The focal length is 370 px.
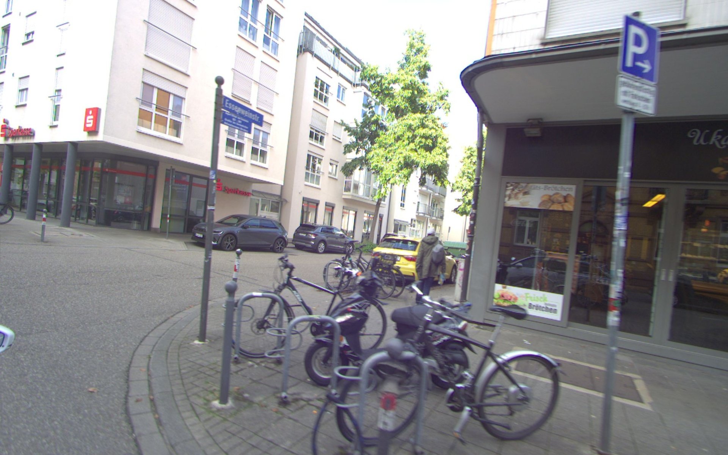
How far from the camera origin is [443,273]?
749 cm

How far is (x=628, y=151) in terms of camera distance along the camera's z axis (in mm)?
2829

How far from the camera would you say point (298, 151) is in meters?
24.7

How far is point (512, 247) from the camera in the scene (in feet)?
21.9

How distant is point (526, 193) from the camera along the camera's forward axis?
6.29m

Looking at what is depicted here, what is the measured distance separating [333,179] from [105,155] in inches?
590

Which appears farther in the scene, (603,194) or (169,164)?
(169,164)

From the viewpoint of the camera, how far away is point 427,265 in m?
7.41

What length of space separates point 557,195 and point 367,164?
21.4 m

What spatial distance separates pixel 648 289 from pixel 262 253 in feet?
47.5

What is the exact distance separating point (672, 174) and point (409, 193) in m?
34.2

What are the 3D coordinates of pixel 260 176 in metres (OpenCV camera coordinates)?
(-5.47, -3.05, 19.48)

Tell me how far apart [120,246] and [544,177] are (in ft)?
42.6

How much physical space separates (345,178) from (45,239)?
20518 millimetres

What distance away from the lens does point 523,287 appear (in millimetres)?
6537

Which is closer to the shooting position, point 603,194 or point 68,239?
point 603,194

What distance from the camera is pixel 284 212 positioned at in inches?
980

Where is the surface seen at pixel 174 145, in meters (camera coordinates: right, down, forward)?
(-7.83, -3.63, 15.30)

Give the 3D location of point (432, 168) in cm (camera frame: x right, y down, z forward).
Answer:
(458, -455, 2549)

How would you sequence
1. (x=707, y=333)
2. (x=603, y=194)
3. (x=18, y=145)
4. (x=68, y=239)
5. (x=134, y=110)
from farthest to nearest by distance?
(x=18, y=145) > (x=134, y=110) > (x=68, y=239) > (x=603, y=194) > (x=707, y=333)

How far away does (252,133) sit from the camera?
188 inches

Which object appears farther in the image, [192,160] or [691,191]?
[192,160]

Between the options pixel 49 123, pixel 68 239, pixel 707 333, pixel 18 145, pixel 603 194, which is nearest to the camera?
pixel 707 333
